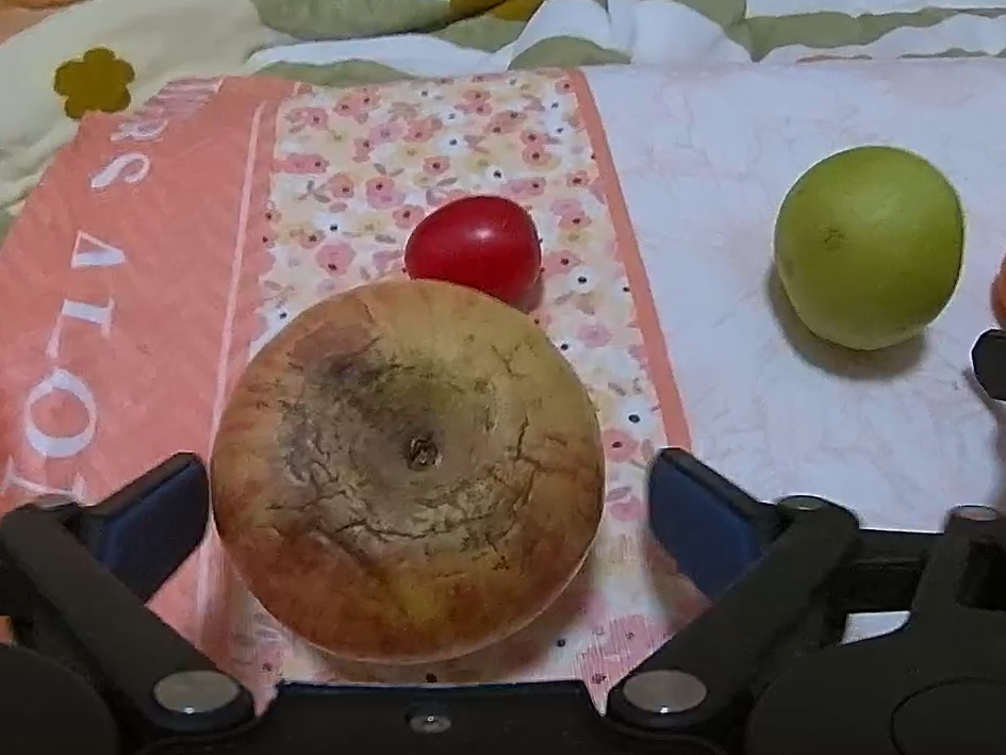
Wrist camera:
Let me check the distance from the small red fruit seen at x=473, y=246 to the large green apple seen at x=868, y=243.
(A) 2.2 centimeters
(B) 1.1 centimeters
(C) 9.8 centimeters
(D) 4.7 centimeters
(C)
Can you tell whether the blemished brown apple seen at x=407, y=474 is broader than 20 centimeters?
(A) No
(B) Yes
(A)
